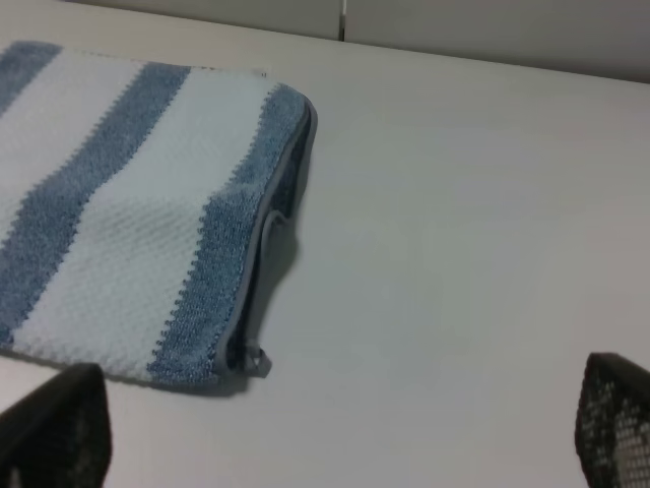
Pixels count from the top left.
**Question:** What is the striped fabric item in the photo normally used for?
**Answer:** It is normally used for drying or wiping things.

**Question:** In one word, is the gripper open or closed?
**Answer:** Open

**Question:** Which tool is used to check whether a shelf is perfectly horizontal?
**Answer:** A spirit level

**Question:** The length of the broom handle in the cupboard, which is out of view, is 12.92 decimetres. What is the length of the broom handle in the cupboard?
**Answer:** 12.92 decimetres

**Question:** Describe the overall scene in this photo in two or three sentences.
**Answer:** A folded cloth with blue and white stripes lies on a plain, pale surface, towards the left of the view. Dark gripper fingers show at the lower left and lower right corners, and the rest of the surface is mostly empty.

**Question:** The small grey tag seen at [259, 360] further away than the point at [380, 136]? (yes/no)
**Answer:** no

